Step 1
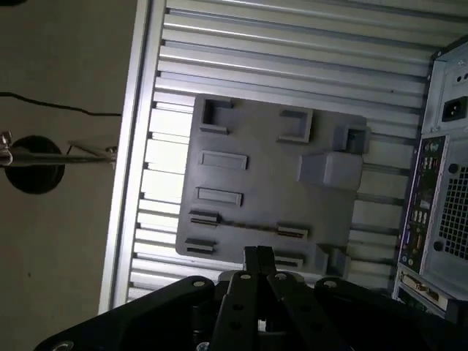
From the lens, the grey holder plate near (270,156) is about 14.2 in away.
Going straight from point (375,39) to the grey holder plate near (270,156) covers 7.8 in.
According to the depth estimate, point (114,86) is 44.9 in from the camera.
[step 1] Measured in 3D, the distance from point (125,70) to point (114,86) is 3.0 in.
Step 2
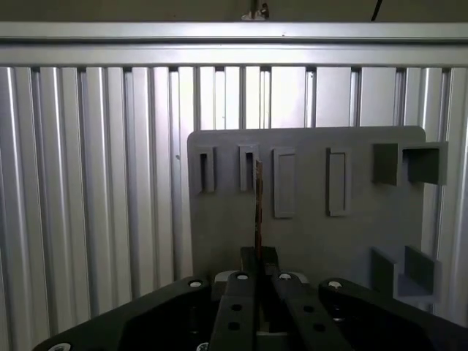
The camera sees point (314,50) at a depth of 9.7 in.
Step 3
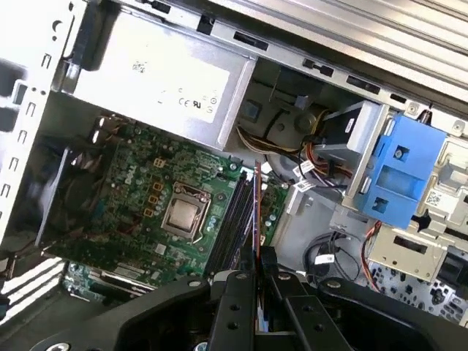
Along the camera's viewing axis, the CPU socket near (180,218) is 14.9 in out.
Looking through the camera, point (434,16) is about 8.1 in away.
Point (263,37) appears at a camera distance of 8.5 in.
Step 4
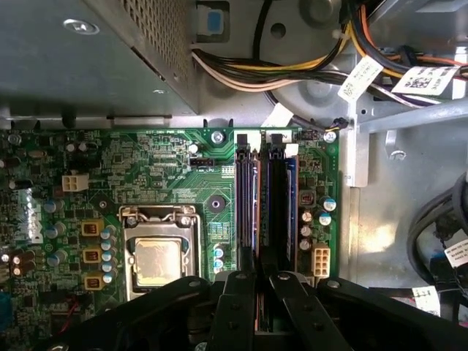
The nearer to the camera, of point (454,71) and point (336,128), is point (454,71).
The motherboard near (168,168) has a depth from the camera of 7.4 in.
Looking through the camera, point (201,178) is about 7.4 in away.
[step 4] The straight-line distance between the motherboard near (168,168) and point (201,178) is 0.9 in.
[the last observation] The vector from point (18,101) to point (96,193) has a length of 2.8 in.
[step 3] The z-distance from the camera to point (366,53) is 8.3 in.
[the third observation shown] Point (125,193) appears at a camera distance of 15.1 in.
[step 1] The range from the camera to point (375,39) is 14.1 in.
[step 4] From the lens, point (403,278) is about 8.3 in away.
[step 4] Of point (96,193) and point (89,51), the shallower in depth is point (89,51).
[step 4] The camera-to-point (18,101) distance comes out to 5.5 in.
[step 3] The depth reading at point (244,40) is 8.7 in.
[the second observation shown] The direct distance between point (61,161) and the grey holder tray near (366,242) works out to 11.1 in.
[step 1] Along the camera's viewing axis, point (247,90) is 14.4 in out.
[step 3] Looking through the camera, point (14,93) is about 13.6 in away.
